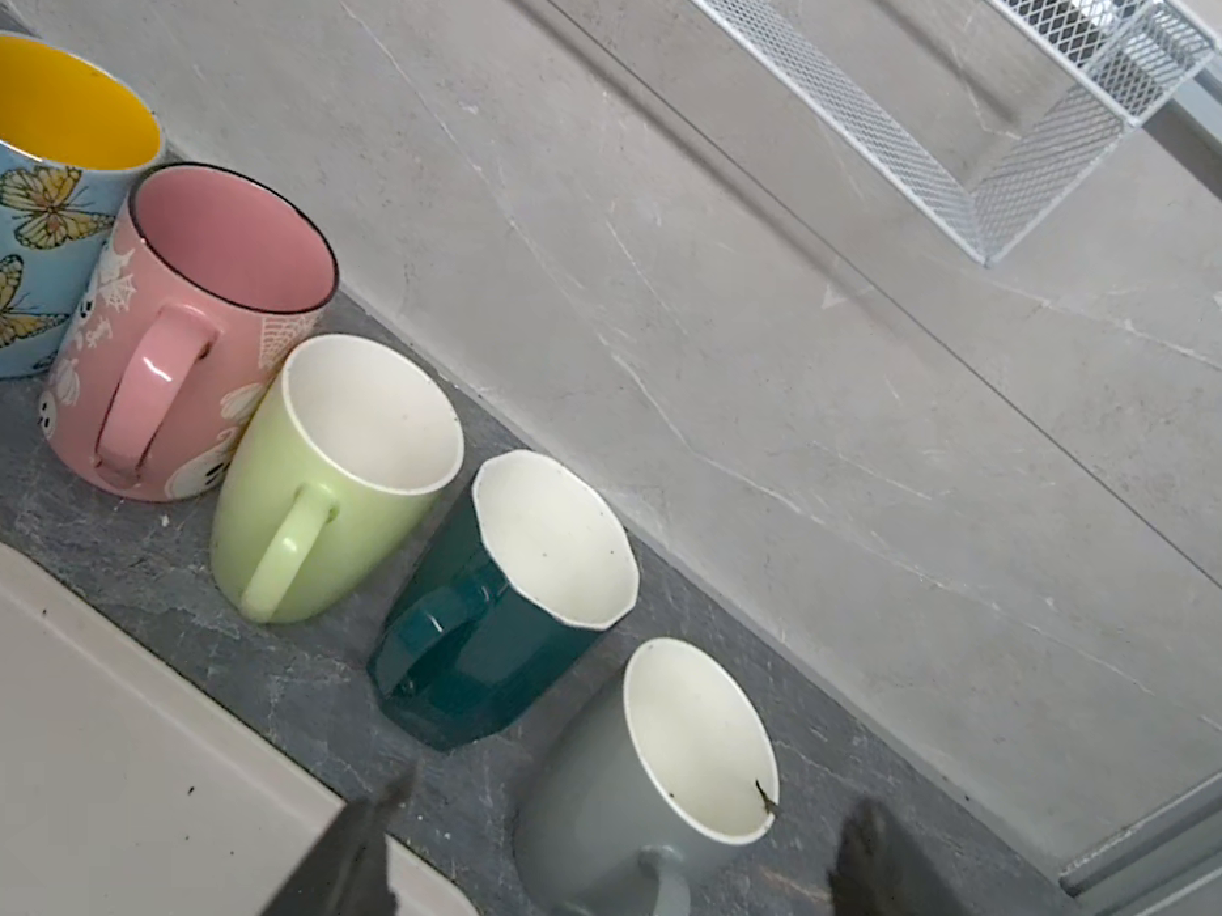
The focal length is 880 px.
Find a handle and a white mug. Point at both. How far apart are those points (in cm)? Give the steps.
Handle: pixel (182, 329), depth ≈ 31.6 cm
White mug: pixel (653, 793), depth ≈ 32.7 cm
Gap in the image plane ≈ 23.3 cm
Depth gap = 32.7 - 31.6 = 1.1 cm
Total distance = √(gap in the image plane² + depth gap²) = √(23.3² + 1.1²) = 23.3 cm
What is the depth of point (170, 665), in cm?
35.0
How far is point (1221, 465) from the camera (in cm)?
56.1
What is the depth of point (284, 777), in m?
0.34
